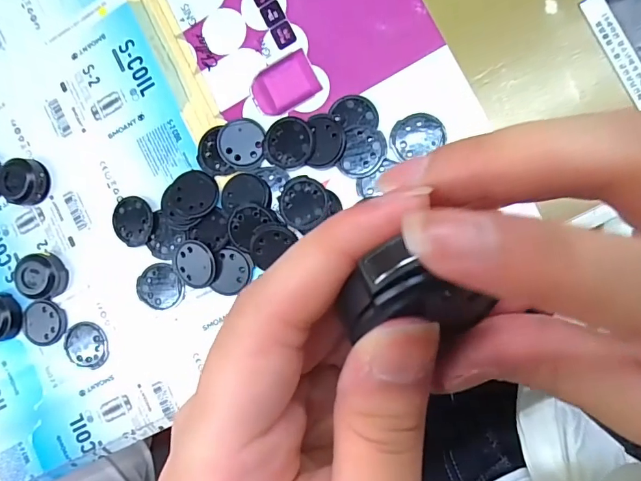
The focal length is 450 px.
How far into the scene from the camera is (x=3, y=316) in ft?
0.93

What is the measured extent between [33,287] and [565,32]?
345 millimetres

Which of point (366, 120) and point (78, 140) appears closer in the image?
point (366, 120)

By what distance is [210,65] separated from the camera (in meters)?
0.27

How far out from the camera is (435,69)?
251mm

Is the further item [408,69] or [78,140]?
[78,140]

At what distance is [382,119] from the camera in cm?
25.4

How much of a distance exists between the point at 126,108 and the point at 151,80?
0.077ft

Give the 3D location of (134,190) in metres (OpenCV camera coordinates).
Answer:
(-0.117, -0.031, 0.280)

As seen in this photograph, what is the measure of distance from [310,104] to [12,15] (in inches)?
8.29

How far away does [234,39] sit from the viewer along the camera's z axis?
270 millimetres

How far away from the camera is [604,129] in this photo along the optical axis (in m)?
0.07

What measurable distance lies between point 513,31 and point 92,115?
10.11 inches

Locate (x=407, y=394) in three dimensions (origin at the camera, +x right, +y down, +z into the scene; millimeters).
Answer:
(16, 28, 80)

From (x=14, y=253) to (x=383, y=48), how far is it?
0.886ft

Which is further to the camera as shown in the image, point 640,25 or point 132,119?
point 132,119

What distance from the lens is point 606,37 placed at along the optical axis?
0.776 ft

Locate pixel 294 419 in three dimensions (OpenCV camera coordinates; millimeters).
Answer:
(-5, 35, 86)

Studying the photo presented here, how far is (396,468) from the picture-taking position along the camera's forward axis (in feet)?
0.27

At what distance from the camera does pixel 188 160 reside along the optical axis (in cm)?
27.2

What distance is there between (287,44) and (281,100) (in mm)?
33
